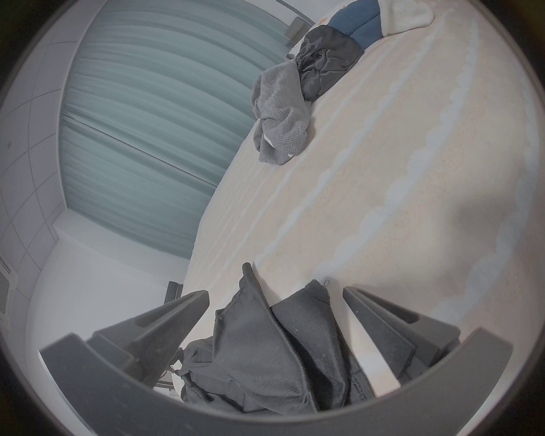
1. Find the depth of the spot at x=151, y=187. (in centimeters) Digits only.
134.3
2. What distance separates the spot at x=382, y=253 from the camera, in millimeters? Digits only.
84
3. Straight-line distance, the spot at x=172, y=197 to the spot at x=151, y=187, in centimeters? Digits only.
27.6
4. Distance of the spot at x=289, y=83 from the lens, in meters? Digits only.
0.223
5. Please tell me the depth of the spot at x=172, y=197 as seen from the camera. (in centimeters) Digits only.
149.0
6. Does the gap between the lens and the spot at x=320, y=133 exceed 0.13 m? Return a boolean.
True
